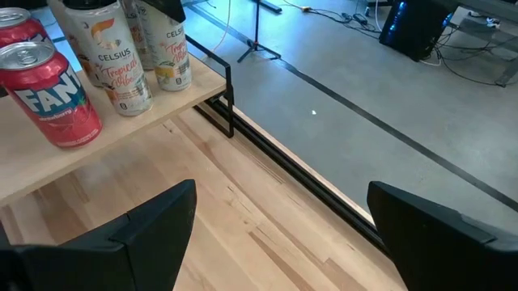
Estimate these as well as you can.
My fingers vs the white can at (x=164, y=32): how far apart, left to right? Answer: Just about 14.9 cm left.
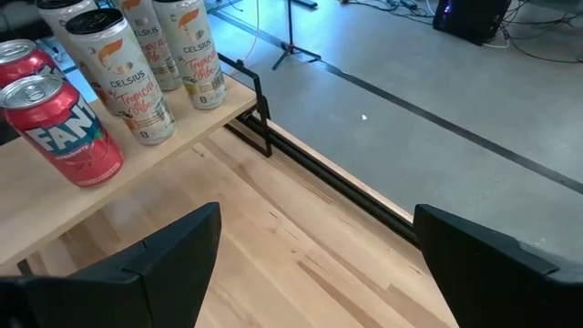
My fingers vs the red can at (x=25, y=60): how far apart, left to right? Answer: Just about 31.3 cm left.
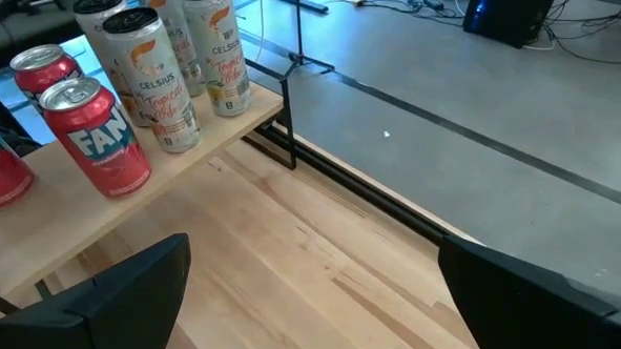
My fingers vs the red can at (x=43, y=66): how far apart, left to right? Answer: Just about 27.4 cm left.
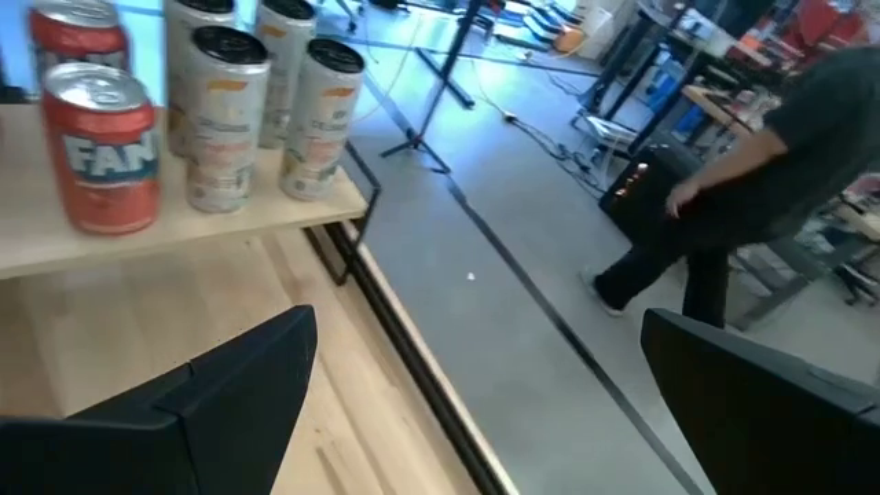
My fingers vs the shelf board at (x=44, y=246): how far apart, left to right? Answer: Just about 31.6 cm left.
